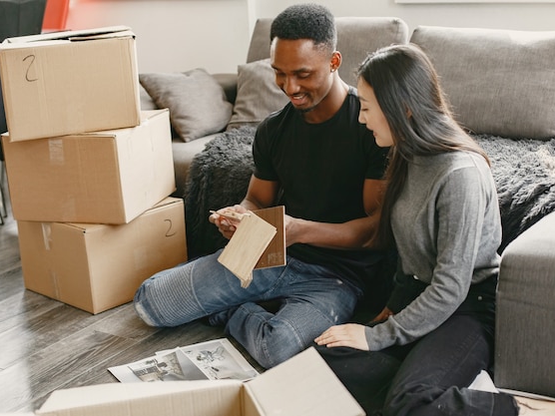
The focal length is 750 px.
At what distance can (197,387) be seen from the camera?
103 cm

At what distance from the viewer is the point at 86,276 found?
7.41 ft

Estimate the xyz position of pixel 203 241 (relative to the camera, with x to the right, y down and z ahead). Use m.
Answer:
(-0.26, 0.12, 2.61)

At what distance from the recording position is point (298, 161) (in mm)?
2021

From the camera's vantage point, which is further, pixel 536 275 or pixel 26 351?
pixel 26 351

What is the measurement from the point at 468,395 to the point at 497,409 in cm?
6

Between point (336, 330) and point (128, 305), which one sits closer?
point (336, 330)

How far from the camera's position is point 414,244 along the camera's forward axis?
1692mm

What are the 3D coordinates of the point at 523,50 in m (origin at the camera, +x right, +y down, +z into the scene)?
(0.84, -0.54, 2.53)

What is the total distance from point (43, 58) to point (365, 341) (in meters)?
1.16

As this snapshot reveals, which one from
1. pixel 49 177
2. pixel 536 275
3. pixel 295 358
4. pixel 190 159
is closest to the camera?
pixel 295 358

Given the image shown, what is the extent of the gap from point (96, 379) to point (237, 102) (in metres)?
1.38

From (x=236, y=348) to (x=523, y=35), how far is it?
1476 millimetres

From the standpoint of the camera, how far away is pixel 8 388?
190 centimetres

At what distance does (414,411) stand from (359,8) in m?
2.20

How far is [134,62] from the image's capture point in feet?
7.03

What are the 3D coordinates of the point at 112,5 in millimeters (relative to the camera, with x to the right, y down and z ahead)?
(-868, -1065, 3938)

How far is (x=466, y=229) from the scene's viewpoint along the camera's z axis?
5.13 ft

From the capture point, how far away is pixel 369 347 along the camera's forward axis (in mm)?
1668

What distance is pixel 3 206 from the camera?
3.27 m

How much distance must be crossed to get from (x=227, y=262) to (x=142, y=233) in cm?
62

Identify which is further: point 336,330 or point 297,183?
point 297,183

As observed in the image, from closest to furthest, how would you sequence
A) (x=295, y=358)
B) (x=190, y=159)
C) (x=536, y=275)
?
(x=295, y=358) → (x=536, y=275) → (x=190, y=159)
